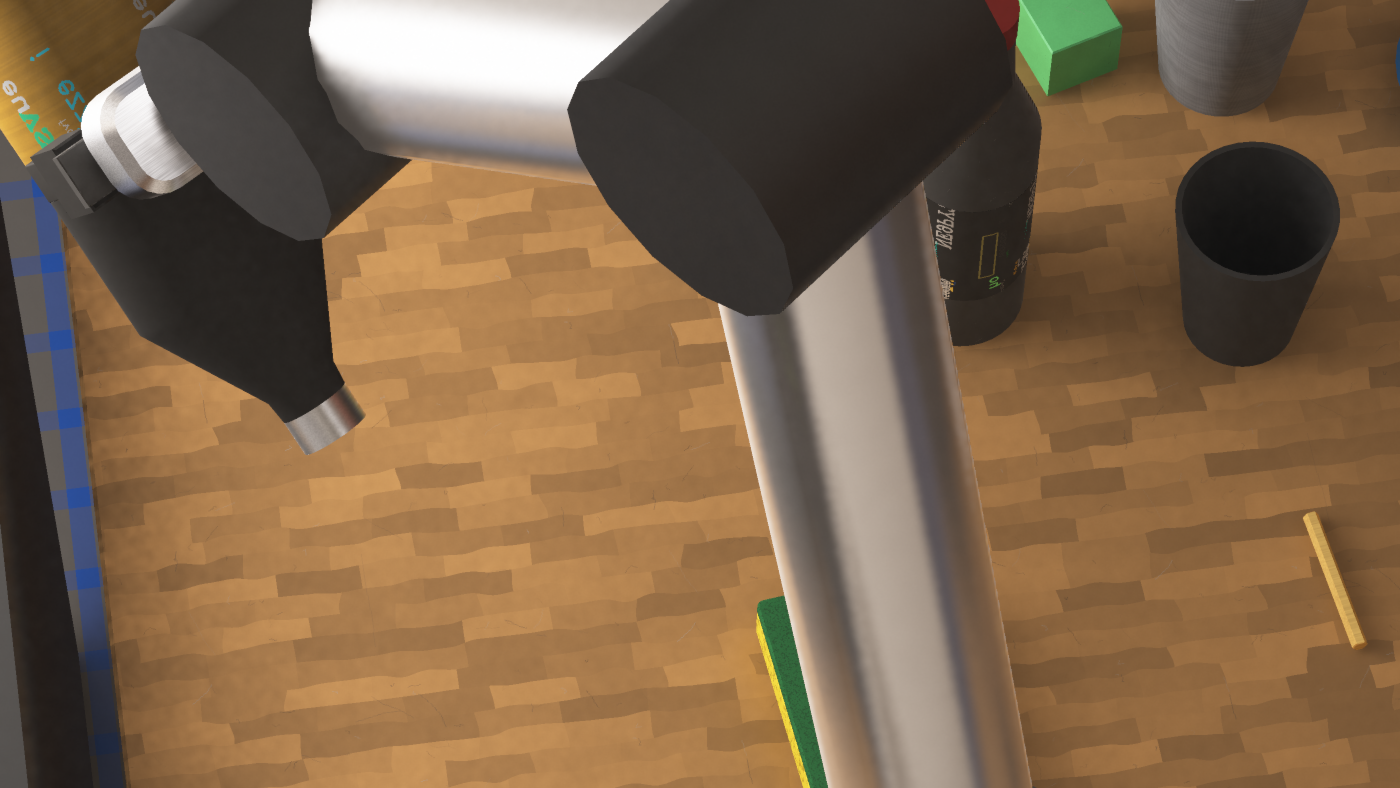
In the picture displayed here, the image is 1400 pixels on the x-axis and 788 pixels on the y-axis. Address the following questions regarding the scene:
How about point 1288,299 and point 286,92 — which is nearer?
point 286,92

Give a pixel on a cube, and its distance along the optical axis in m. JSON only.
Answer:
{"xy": [1068, 41], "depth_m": 2.732}

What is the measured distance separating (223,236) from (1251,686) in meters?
0.537

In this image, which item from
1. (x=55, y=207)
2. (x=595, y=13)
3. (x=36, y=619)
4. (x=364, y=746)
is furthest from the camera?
(x=36, y=619)

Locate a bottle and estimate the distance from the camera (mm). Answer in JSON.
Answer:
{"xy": [182, 236], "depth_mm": 2352}

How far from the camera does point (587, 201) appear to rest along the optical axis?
272.8 cm

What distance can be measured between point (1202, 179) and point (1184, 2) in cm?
8.8

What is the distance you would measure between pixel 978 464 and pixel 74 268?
1.399ft

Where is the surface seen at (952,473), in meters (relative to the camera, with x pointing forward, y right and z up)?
(2.063, 0.089, -0.028)

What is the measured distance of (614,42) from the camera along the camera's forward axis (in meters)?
1.958

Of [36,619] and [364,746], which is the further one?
[36,619]

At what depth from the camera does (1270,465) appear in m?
2.661

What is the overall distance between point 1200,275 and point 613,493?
0.923ft

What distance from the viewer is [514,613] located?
2618 millimetres

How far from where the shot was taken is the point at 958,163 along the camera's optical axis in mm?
2566

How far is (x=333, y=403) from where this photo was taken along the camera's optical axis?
2398mm

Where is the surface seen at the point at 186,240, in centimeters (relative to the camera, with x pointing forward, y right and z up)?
(235.2, -20.6, 6.1)

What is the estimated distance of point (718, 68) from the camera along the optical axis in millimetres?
1885

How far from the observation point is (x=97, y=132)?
225.5 centimetres
